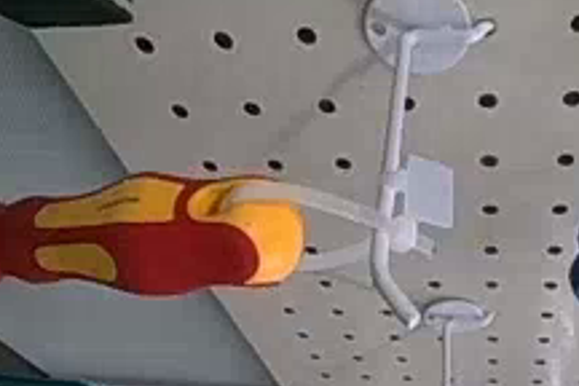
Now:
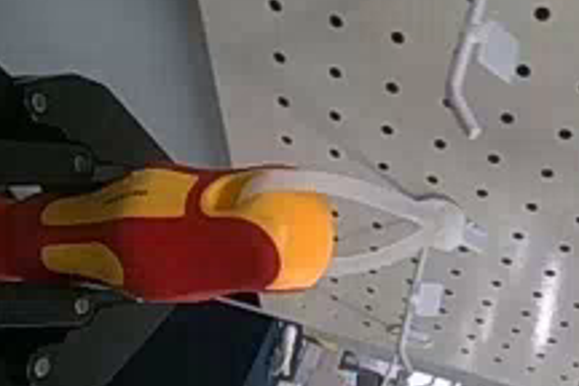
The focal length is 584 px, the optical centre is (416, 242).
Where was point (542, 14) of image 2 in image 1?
[488, 101]
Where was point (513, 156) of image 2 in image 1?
[511, 243]
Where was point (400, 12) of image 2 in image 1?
[336, 139]
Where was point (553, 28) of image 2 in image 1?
[505, 112]
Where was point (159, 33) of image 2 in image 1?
hidden
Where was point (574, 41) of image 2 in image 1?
[534, 118]
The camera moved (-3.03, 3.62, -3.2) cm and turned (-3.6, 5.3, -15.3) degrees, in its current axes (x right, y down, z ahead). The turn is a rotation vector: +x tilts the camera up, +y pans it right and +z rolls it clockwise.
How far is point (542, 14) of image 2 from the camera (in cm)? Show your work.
In image 1: (488, 101)
Lens distortion: small
Corrected for the turn = (488, 101) rotated by (3.6, -5.3, 15.3) degrees = (475, 81)
Parallax in x = 475 - 542 = -67 px
Pixels from centre = 475 - 416 = 59 px
Depth = (focal length * move right - pixels from centre * move ahead) / parallax = (584 * (-3.03) - 59 * (-3.2)) / (-67) = (-1769.52 - (-188.8)) / (-67) = -1580.72 / (-67) = 23.6 cm
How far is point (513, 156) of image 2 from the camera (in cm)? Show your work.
In image 1: (511, 243)
Lens distortion: small
Corrected for the turn = (511, 243) rotated by (3.6, -5.3, 15.3) degrees = (458, 225)
Parallax in y = 225 - 156 = 69 px
Pixels from centre = 225 - 242 = -17 px
Depth = (focal length * move down - pixels from centre * move ahead) / parallax = (584 * 3.62 - (-17) * (-3.2)) / 69 = (2114.08 - 54.4) / 69 = 2059.68 / 69 = 29.9 cm
